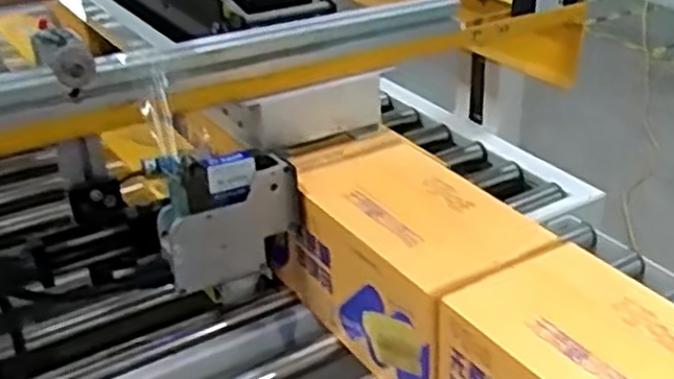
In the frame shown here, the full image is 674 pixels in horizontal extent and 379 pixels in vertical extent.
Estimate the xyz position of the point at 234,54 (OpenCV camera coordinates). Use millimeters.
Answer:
(-82, -110, 697)

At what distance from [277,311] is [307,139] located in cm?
16.3

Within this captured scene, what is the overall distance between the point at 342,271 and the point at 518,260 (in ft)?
0.508

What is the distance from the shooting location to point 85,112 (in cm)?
63.9

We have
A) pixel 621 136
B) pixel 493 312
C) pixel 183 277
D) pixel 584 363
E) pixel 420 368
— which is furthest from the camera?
pixel 621 136

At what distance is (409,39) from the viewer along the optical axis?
76.5 cm

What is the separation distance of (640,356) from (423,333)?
0.525 ft

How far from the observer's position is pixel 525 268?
0.576 meters

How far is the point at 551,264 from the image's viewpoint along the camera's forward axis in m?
0.577

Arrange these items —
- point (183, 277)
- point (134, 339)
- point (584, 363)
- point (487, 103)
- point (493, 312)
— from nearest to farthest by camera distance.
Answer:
point (584, 363), point (493, 312), point (183, 277), point (134, 339), point (487, 103)

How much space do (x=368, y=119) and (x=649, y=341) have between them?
36.4cm

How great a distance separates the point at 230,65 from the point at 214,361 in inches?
10.27

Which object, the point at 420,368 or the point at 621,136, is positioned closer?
the point at 420,368

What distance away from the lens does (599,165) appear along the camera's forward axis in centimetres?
197.3

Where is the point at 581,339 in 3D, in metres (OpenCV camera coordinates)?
(0.160, 0.098, 0.501)

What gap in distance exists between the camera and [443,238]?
61.8cm

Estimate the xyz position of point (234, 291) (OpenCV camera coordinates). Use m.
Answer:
(-0.098, 0.101, 0.794)

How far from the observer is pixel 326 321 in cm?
72.3

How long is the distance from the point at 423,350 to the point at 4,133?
332mm

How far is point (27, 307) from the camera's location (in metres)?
0.755

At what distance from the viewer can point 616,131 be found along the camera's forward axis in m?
1.975

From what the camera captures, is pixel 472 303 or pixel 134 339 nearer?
pixel 472 303

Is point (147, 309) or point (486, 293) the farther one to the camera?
point (147, 309)
